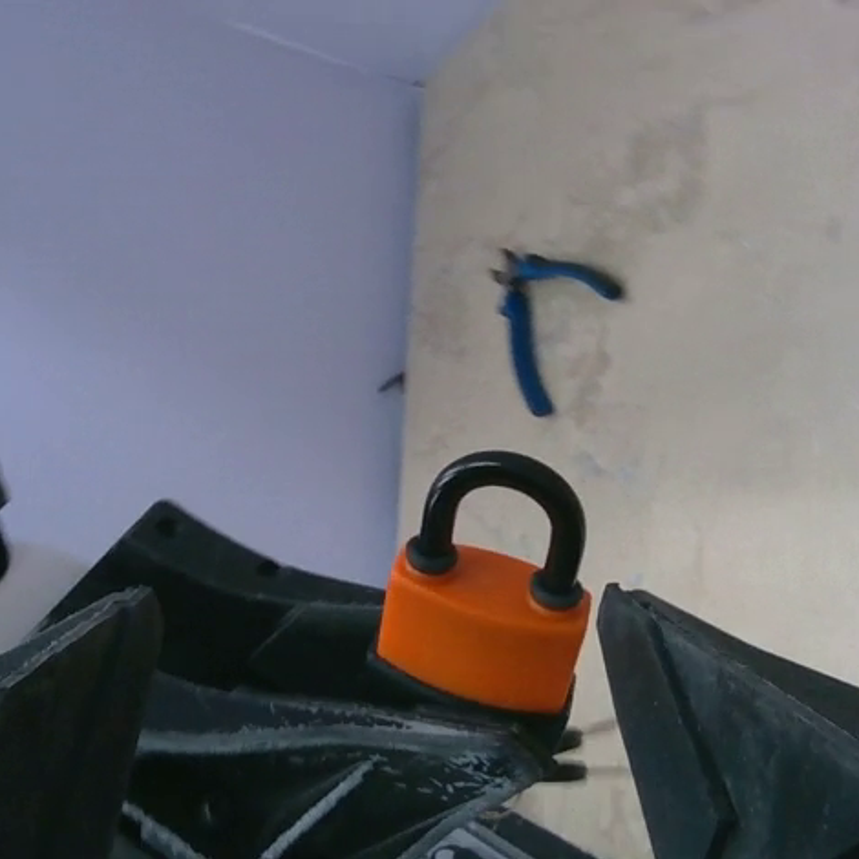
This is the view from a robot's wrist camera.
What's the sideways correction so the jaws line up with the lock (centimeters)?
My estimate is 2.1 cm right.
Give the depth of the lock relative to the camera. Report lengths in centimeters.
Around 15.7 cm.
